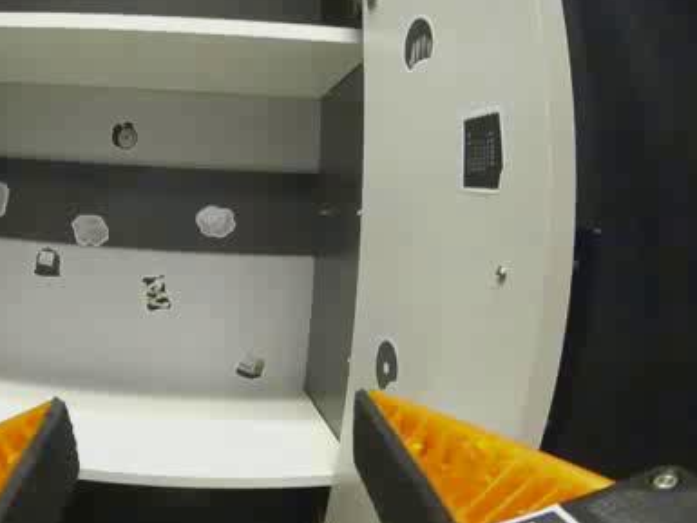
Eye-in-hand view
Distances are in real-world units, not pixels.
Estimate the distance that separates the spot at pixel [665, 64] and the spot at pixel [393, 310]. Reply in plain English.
Approximately 851mm.
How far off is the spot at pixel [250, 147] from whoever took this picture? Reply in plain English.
Roughly 730mm.
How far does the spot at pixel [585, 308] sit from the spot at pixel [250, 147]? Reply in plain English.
About 734mm apart.
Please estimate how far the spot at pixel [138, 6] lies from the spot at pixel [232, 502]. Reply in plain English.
Best guess: 778mm.
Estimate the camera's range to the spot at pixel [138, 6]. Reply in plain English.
Around 646mm.
